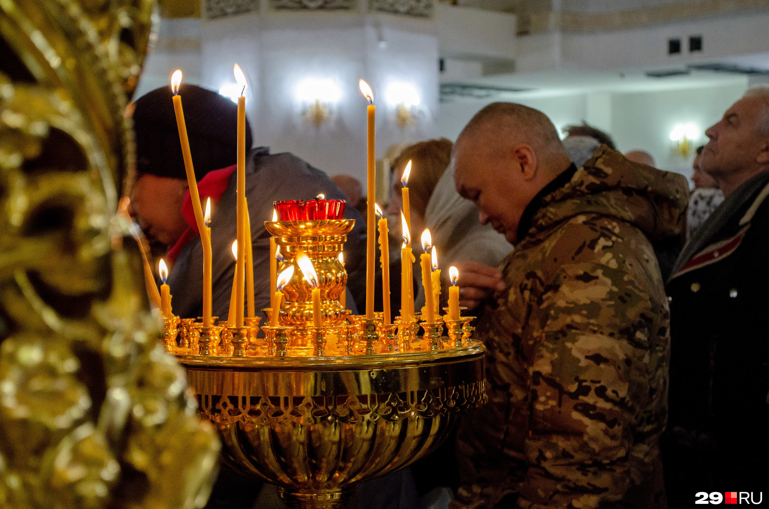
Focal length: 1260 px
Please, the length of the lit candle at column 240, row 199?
0.26 m
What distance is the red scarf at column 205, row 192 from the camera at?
1.81 m
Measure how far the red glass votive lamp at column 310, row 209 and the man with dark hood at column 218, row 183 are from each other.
0.56 m
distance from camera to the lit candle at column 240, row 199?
1.28 m
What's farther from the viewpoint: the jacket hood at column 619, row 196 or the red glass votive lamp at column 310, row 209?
The jacket hood
